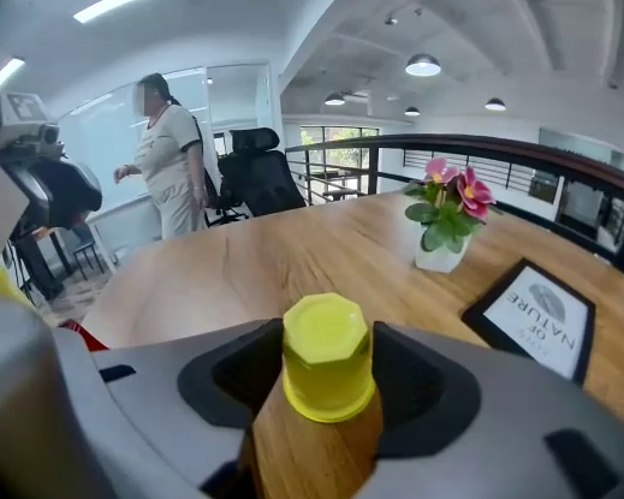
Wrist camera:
**Question:** please estimate depth for the surface at <275, 334>
[metres] Answer in a sentence.
**Answer:** I'd say 0.09 m.

**Question:** Guess how far the yellow cup located at <326, 356> is from the lens. [metres] Tell me briefly.
**Answer:** Maybe 0.08 m.

**Question:** Quick one: depth of the surface at <378, 101> in metres? Tell me briefly.
**Answer:** Maybe 4.08 m.

**Question:** What's the spatial distance between the surface at <275, 334> and the yellow cup located at <326, 356> in metres? Tell me briefly.
**Answer:** Around 0.03 m.

**Question:** I want to know how far the surface at <301, 266> is from the camera. [metres] Answer in a sentence.
**Answer:** The camera is 0.27 m from the surface at <301, 266>.

**Question:** Where along the depth axis is the surface at <289, 315>, counting from the camera in metres? Answer in a sentence.
**Answer:** I'd estimate 0.10 m.

